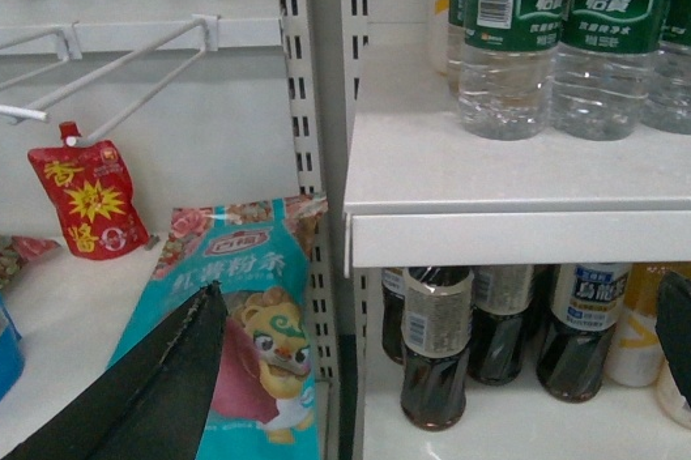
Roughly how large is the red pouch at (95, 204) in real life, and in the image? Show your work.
True size ≈ 14.4 cm
Edge pixels: (70, 148), (119, 255)
Size in pixels = √((119 - 70)² + (255 - 148)²) = 118 px
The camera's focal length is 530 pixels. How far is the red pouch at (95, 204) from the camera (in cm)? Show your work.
Depth = focal length · true size / size in pixels = 530 · 14.4 / 118 = 64.7 cm
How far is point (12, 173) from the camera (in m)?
0.642
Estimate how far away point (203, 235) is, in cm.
64.9
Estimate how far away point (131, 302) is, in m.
0.581
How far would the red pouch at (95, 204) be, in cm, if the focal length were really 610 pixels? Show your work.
Depth = focal length · true size / size in pixels = 610 · 14.4 / 118 = 74.4 cm
